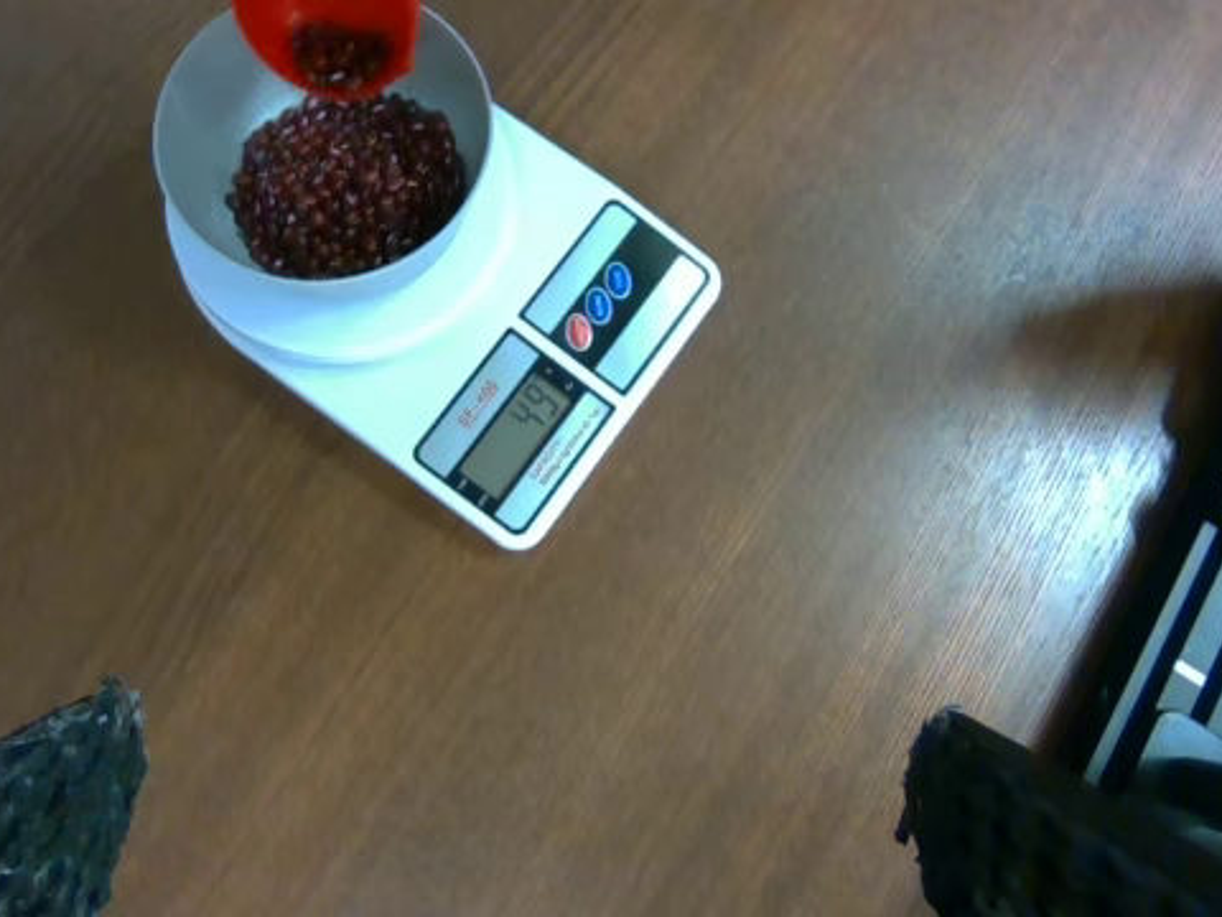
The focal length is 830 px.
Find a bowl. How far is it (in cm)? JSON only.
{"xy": [222, 98], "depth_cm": 31.9}
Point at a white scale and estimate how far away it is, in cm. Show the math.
Pixel: (495, 393)
Edges: (324, 415), (534, 133)
Apparent size = √((534 − 324)² + (415 − 133)²) = 352 px
Real size ≈ 15.3 cm
Depth = focal length × real size ÷ apparent size = 830 × 15.3 ÷ 352 = 36.1 cm
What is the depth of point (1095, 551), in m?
0.354
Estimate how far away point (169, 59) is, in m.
0.394
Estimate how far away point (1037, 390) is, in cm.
36.8
